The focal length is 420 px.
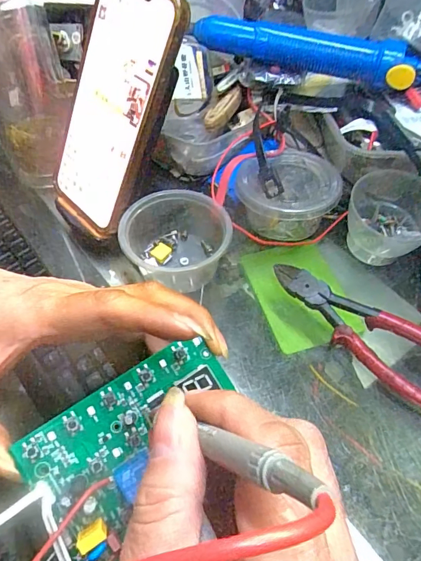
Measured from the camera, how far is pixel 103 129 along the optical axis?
296 mm

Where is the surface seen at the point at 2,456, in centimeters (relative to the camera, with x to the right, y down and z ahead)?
(-10.0, 8.5, 20.1)

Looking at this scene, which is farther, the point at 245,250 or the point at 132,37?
the point at 245,250

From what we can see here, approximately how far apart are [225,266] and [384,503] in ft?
0.683

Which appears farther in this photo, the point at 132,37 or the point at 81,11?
the point at 81,11

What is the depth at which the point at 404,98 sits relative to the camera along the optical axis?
331mm

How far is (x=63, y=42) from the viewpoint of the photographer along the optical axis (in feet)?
1.261

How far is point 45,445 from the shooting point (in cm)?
21.0

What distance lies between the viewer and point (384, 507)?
0.226 m

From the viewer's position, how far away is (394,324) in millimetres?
273

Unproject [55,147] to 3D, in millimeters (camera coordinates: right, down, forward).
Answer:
(-131, -113, 354)

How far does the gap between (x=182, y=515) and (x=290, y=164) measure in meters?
0.280

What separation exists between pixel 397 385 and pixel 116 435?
169mm

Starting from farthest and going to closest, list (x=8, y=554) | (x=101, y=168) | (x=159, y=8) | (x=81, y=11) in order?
1. (x=8, y=554)
2. (x=81, y=11)
3. (x=101, y=168)
4. (x=159, y=8)

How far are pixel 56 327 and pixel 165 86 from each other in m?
0.165

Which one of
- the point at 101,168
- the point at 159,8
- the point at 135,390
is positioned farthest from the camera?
the point at 101,168

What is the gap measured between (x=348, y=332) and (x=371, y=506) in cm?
10.1

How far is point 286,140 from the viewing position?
0.353 metres

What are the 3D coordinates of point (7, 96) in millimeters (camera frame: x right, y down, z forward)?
(-206, -186, 425)

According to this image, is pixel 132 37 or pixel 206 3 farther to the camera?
pixel 206 3

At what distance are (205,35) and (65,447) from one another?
1.037 ft

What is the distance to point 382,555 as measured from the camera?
0.214 metres

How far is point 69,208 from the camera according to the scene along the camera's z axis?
0.331 m
